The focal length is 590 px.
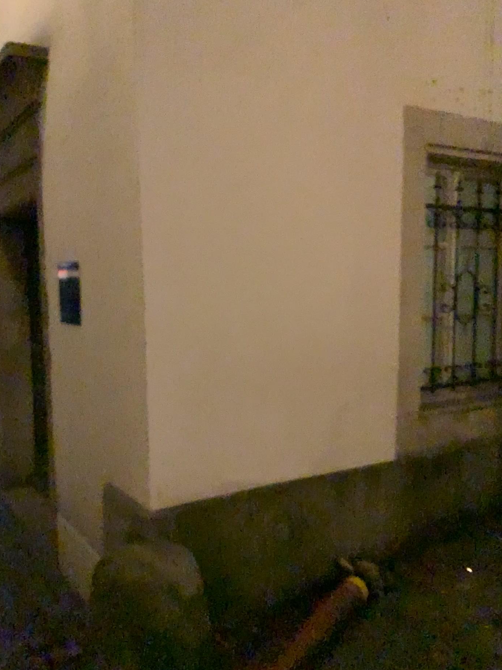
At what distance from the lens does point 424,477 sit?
275cm

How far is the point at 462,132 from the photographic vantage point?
271 centimetres

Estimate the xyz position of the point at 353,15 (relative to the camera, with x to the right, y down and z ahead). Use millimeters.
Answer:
(408, -1273, 2325)

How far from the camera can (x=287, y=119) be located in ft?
7.32

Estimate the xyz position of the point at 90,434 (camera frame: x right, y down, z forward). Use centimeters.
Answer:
(-70, 43, 259)

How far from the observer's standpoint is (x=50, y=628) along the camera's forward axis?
2.51m

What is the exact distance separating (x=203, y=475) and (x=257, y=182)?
1111 millimetres

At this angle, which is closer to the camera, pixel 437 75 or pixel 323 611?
pixel 323 611

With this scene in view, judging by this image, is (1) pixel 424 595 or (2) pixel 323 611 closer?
(2) pixel 323 611

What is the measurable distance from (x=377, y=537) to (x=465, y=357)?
1.13 m

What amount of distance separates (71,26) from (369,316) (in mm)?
1757

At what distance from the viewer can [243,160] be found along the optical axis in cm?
216

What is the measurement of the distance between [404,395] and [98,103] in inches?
71.1

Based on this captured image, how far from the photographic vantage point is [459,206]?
9.99ft

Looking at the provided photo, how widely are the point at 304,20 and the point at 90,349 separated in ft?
5.15

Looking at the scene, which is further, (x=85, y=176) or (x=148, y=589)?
(x=85, y=176)

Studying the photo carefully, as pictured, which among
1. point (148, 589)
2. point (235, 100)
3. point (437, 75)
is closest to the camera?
point (148, 589)

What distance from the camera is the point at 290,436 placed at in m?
2.39

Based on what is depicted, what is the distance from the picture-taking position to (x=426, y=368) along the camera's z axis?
3.05m

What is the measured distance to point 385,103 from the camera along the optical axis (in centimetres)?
246

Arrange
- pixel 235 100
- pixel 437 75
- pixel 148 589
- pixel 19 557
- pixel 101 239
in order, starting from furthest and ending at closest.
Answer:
pixel 19 557
pixel 437 75
pixel 101 239
pixel 235 100
pixel 148 589

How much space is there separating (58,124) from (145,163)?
98cm

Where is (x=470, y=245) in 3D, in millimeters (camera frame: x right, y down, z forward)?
(1161, -474, 3096)
